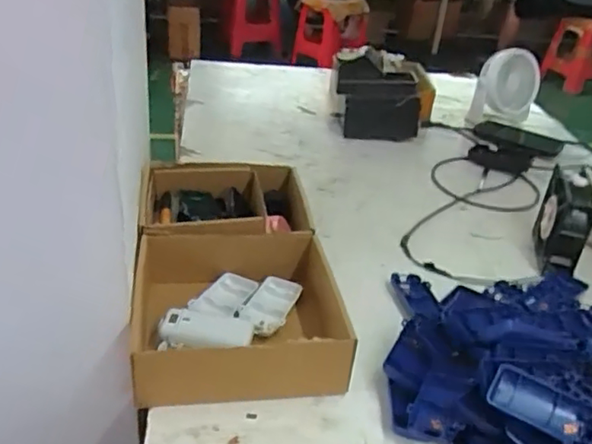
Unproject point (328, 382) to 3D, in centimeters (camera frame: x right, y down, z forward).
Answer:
(3.1, 15.3, 58.0)

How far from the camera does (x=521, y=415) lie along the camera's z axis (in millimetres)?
519

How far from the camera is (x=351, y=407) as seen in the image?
0.590 m

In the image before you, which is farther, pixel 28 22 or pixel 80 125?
pixel 80 125

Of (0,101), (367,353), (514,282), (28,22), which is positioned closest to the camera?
(28,22)

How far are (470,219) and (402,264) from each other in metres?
0.188

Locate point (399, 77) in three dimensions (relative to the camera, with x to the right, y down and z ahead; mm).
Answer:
(195, -270, 1137)

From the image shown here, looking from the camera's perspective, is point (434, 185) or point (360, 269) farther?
point (434, 185)

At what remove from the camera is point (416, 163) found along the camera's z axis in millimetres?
1087

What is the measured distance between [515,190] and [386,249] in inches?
12.95

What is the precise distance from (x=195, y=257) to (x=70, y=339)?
0.172m

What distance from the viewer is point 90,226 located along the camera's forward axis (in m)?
0.553

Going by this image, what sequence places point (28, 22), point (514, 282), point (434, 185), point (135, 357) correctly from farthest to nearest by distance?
point (434, 185), point (514, 282), point (135, 357), point (28, 22)

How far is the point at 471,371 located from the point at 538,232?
1.166 feet

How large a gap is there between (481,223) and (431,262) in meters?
0.169

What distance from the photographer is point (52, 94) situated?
1.520ft

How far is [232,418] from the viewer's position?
0.563 metres

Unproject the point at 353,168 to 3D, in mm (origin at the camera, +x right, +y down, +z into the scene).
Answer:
(99, -92, 1045)

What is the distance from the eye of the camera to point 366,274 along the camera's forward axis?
2.599 ft

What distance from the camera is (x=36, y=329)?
0.598m

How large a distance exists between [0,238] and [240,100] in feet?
2.583

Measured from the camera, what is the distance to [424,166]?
107.8cm

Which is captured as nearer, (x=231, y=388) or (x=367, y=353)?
(x=231, y=388)
